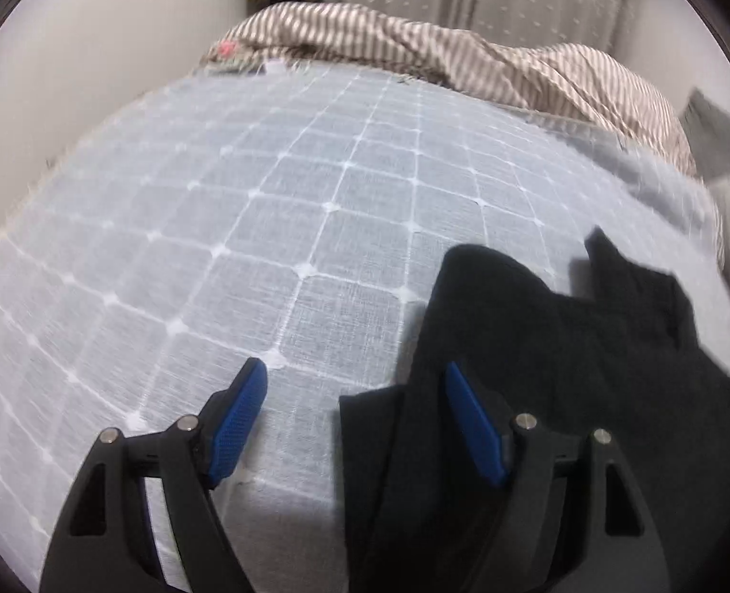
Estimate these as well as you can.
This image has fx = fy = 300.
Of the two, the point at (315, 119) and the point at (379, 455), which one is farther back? The point at (315, 119) is the farther one.
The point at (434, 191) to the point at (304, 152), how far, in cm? Approximately 13.5 cm.
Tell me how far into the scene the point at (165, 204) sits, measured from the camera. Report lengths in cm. It's about 20.0 cm away.
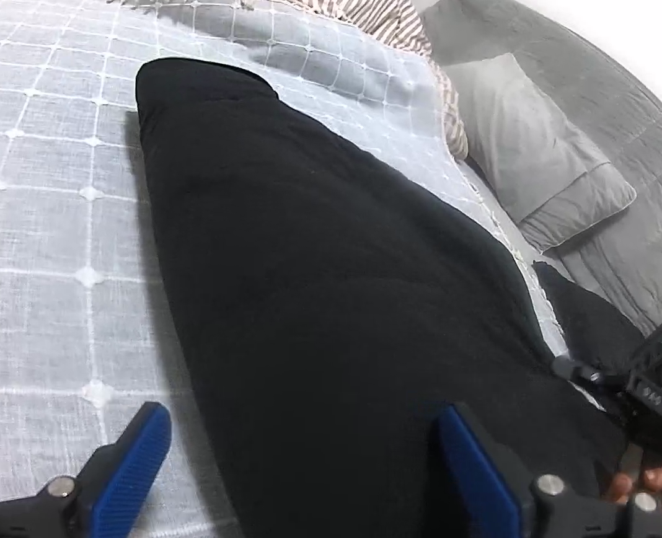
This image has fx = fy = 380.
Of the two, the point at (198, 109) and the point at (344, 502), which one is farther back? The point at (198, 109) is the farther one.
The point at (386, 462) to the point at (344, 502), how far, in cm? Approximately 1.8 cm.
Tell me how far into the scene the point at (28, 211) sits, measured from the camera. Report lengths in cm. It's about 16.3 cm away.
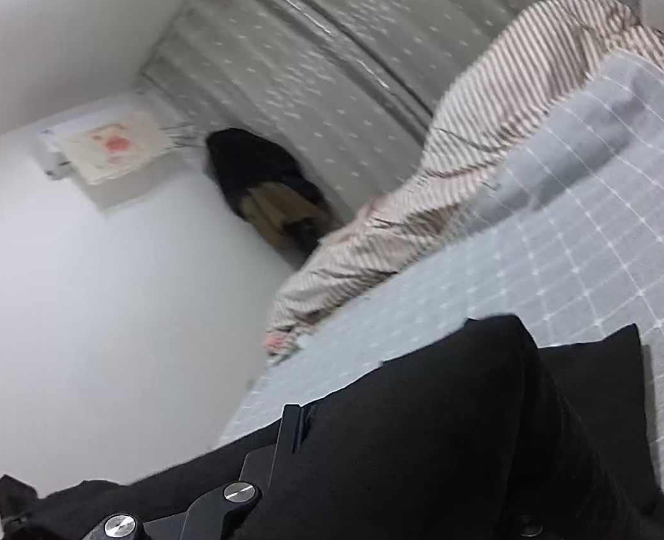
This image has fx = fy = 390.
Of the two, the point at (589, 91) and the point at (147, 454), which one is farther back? The point at (147, 454) is the farther one.
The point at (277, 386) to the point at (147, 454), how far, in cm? Approximately 75.5 cm.
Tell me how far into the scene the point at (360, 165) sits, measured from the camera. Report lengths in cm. It's about 246.3 cm away.
